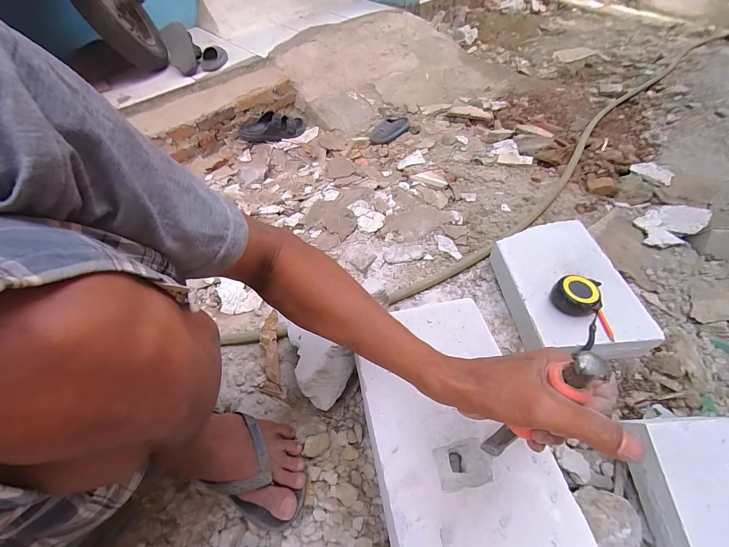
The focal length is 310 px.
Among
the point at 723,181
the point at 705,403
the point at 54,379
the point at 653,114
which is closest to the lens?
the point at 54,379

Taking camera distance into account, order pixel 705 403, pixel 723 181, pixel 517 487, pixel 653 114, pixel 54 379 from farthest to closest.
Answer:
1. pixel 653 114
2. pixel 723 181
3. pixel 705 403
4. pixel 517 487
5. pixel 54 379

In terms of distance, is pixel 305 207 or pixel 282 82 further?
pixel 282 82

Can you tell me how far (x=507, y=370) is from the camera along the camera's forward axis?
0.262 meters

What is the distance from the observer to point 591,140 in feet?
3.421

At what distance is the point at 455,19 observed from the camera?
1777 mm

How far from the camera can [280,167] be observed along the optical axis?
112.8 cm

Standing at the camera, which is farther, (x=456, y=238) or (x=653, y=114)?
(x=653, y=114)

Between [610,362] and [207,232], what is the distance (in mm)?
681

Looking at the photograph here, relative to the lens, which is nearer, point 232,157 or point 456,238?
point 456,238

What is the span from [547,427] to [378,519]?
0.339 meters

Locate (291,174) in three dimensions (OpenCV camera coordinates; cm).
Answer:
(-25.4, -34.6, 107.5)

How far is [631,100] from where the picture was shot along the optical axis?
3.968 feet

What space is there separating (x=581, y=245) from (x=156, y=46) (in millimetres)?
1514

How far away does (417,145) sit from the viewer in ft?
3.651

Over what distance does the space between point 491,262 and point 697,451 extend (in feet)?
1.424

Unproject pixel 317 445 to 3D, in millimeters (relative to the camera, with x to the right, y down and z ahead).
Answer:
(-75, 275, 492)

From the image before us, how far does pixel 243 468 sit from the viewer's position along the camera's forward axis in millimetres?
444

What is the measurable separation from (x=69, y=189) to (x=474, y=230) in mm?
777

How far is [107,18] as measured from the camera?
98.1 cm

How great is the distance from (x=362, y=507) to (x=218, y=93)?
136.0 centimetres

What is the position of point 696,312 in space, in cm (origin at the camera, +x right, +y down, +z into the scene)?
(66.8, 7.7, 62.2)

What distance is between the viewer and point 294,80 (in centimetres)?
129.0
